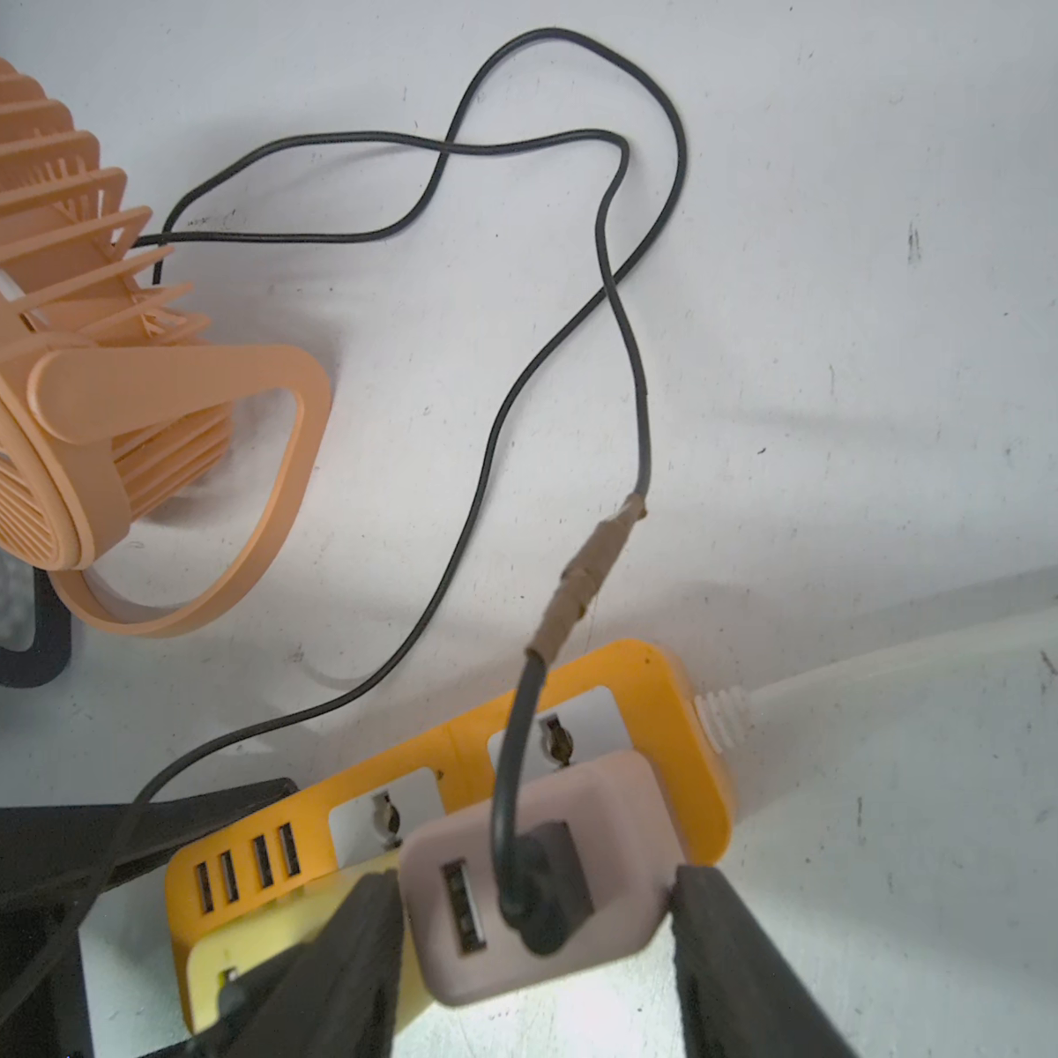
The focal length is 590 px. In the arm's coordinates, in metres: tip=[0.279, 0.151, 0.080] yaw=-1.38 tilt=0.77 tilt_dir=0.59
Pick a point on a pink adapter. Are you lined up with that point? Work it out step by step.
Pink adapter: at (613, 904)
Spot straight below the gripper: (519, 891)
Error right in the picture ≈ 0.016 m
Error up in the picture ≈ 0.002 m
Picture right, in the arm's axes = (cos(yaw), sin(yaw)) = (cos(-1.38), sin(-1.38)) = (0.190, -0.982)
Picture up, in the arm's axes = (-sin(yaw), cos(yaw)) = (0.982, 0.190)
Move = error right × picture right + error up × picture up = 0.016 × (0.190, -0.982) + 0.002 × (0.982, 0.190) = (0.005, -0.015) m
Target = tip + move = (0.279, 0.151) + (0.005, -0.015) = (0.284, 0.136) m
Length of the move = √(0.005² + (-0.015)²) = 0.016 m
Lined up (within 0.02 m)? 0.016 < 0.02, so yes
